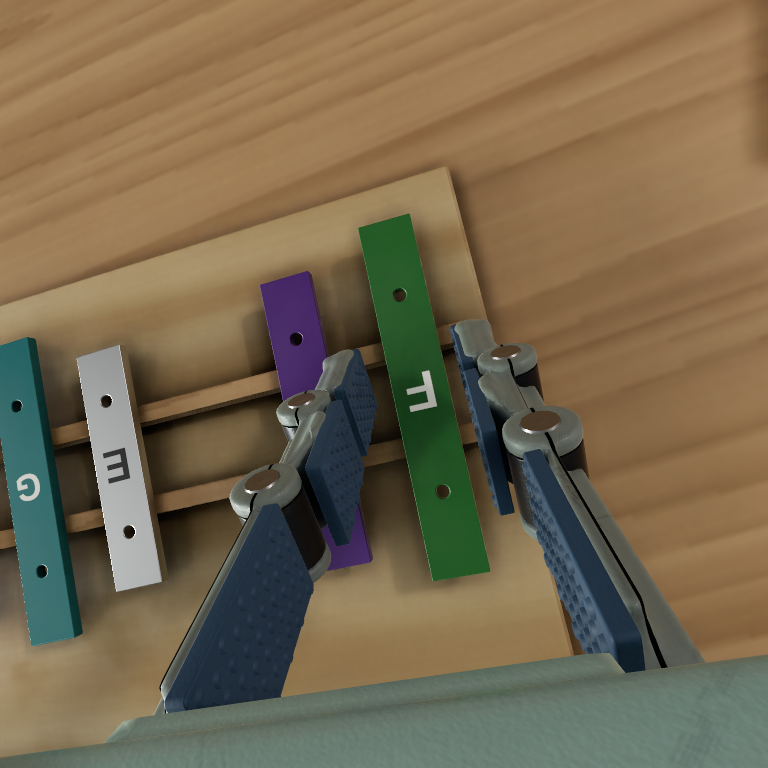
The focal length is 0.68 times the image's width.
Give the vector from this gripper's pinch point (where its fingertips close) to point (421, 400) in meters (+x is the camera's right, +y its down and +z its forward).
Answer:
(0.006, 0.003, 0.037)

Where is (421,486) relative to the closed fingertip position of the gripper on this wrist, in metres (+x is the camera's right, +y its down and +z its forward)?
(0.005, 0.036, 0.034)

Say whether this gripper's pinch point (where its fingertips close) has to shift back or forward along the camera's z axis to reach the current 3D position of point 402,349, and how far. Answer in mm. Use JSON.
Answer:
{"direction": "forward", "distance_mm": 40}

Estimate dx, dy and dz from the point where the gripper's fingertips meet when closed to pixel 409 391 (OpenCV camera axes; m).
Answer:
(0.001, 0.000, 0.038)

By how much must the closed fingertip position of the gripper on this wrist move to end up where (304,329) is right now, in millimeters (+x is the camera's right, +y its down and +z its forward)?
(-42, -25, 49)

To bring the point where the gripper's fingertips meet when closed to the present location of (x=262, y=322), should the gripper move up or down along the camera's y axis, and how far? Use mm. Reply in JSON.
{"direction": "up", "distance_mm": 31}

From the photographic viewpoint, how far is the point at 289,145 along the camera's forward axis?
0.837 ft

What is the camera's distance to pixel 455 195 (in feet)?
0.757

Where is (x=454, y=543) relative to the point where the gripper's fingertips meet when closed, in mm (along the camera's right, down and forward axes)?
(18, 57, 30)

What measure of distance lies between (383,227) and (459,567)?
0.447 ft

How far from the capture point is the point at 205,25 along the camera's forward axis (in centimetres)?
26.9

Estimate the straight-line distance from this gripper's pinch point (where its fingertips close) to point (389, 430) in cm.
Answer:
5.9

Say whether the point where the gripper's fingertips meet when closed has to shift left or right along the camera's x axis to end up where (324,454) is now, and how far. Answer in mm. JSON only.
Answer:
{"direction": "left", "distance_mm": 23}

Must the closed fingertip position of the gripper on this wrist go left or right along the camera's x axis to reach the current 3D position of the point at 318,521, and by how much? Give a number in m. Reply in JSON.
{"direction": "left", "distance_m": 0.026}

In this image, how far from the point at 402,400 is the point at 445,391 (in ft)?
0.056

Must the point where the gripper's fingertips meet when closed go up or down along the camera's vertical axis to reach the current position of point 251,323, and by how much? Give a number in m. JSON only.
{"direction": "up", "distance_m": 0.030}

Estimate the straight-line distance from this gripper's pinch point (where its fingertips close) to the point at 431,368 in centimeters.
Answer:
4.0

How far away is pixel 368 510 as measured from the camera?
225 millimetres

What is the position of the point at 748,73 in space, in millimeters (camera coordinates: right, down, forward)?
(150, -127, 219)

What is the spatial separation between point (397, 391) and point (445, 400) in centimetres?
1.9
